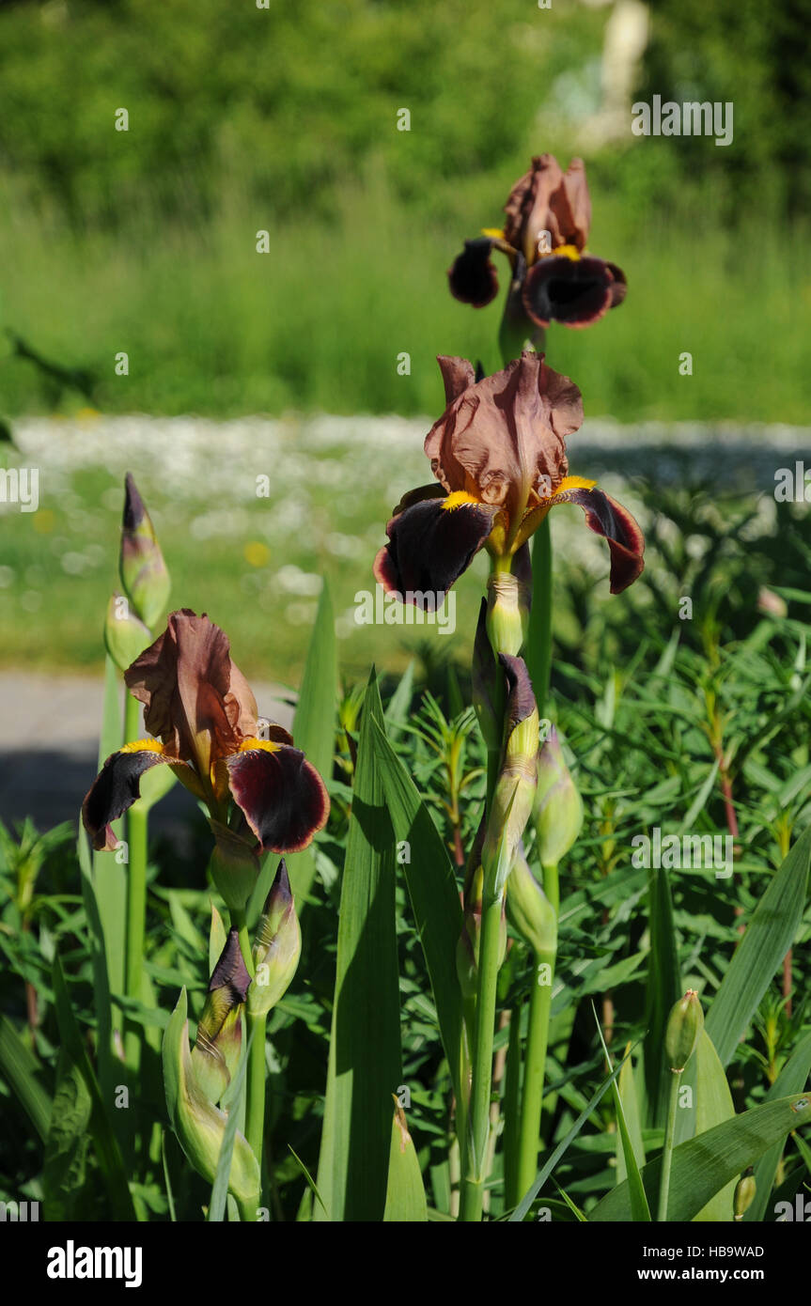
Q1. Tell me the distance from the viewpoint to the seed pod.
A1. 882 mm

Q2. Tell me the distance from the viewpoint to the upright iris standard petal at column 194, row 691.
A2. 876 mm

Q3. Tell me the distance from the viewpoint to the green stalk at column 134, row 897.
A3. 1101 mm

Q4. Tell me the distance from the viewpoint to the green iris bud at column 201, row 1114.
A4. 869 mm

